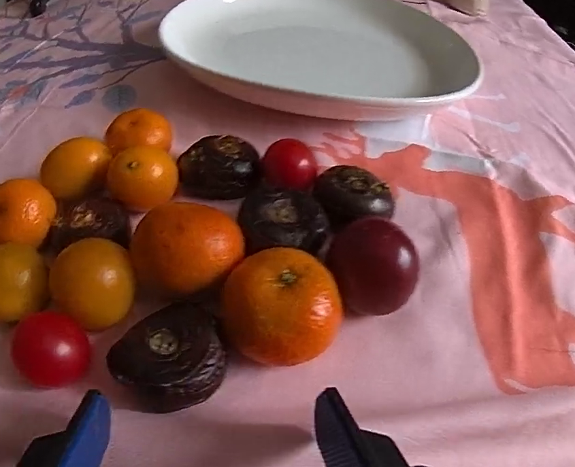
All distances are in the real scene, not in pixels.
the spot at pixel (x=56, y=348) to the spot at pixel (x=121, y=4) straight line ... 467 millimeters
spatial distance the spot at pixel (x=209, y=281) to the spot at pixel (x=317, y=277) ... 40 millimeters
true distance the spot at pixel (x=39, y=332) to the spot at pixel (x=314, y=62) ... 275 millimeters
